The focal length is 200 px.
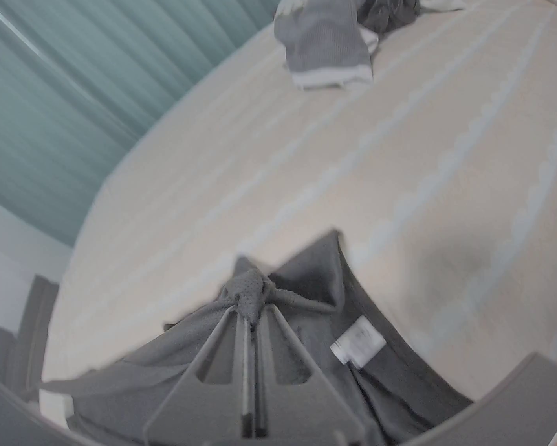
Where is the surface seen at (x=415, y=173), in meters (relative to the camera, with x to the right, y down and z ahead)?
(0.118, -0.039, 0.156)

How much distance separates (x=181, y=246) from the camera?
269 millimetres

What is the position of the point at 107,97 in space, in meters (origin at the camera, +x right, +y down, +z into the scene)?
(-1.163, -0.849, 0.928)

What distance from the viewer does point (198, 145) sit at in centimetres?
40.7

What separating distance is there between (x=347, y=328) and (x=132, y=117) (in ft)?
5.50

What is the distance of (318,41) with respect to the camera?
23.1 centimetres

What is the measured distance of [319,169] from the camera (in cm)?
21.0

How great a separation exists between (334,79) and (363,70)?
0.04 metres

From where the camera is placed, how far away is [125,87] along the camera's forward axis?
3.103 feet

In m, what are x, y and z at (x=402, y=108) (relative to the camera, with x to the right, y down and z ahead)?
(0.140, -0.120, 0.187)

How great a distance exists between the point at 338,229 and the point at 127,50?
1.59m

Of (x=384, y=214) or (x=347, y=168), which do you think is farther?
(x=347, y=168)

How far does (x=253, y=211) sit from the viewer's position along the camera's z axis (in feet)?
0.76

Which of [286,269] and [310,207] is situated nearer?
[286,269]

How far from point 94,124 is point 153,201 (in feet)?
4.51

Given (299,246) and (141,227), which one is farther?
(141,227)

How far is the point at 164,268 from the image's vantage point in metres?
0.27

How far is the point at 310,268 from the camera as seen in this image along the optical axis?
0.15 m

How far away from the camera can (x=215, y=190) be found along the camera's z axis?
288 mm

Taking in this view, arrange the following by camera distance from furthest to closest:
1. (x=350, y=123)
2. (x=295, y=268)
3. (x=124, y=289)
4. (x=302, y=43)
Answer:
(x=124, y=289) > (x=302, y=43) > (x=350, y=123) > (x=295, y=268)

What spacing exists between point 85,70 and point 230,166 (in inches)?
60.48

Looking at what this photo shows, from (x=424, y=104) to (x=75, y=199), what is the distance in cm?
230.9

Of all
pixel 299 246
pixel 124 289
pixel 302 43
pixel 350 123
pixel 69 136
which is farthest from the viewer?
pixel 69 136
